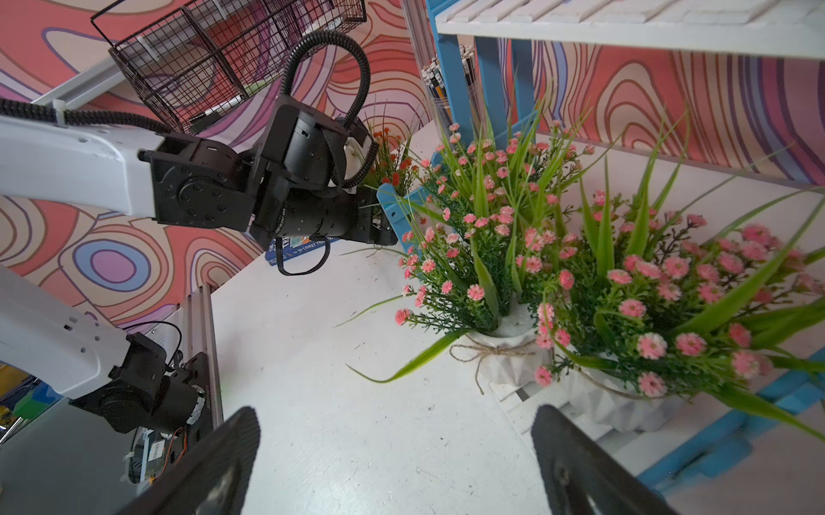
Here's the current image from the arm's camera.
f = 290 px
How far is the white pot at x=625, y=413 in front of your fingers, counting only the gripper's forward direction? Answer in centimeters. -> 7.9 cm.
What forward distance along the gripper's pointing direction separates the fingertips from the pink plant at x=651, y=346? Answer in centimeters. -> 4.2 cm.
left or right of the jaws: the white pot at x=625, y=413 -> Right.
